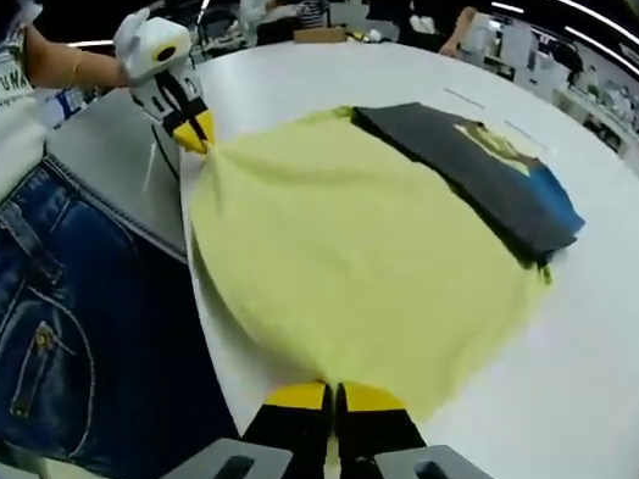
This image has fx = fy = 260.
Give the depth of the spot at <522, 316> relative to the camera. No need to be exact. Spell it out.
fourteen centimetres
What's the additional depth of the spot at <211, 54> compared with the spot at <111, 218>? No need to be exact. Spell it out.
three hundred two centimetres
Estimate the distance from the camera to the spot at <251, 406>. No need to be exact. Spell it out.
twelve centimetres
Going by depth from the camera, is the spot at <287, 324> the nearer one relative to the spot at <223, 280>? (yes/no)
yes
